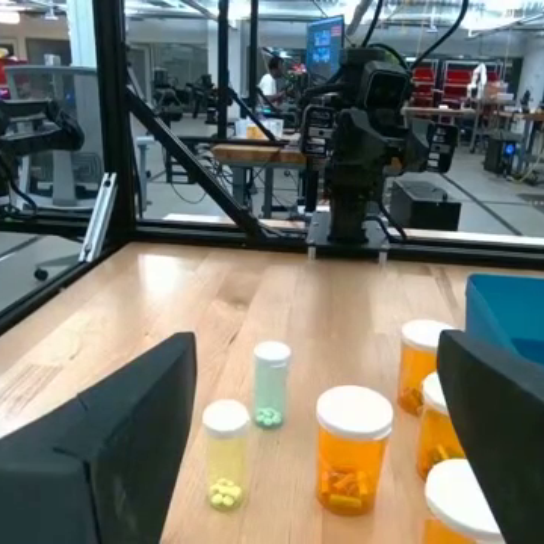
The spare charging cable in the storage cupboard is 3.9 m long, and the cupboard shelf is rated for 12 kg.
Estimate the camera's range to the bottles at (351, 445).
26.8 centimetres
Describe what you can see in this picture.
Several pill bottles with white lids stand on a wooden tabletop between my dark gripper fingers, with another robot arm and a large workshop space behind them.
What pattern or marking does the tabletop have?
It has a light wood grain pattern made up of long strips.
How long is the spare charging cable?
3.9 m
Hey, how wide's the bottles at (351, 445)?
3.8 centimetres
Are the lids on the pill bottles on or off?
The lids are on, so the bottles are closed.
